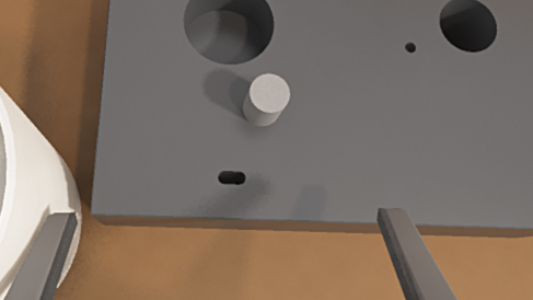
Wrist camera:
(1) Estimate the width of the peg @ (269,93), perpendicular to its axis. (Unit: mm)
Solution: ~13 mm
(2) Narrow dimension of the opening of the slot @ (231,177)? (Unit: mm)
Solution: ~5 mm
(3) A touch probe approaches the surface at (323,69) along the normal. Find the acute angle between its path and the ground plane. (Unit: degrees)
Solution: ~90°
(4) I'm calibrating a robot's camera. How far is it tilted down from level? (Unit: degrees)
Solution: ~74°
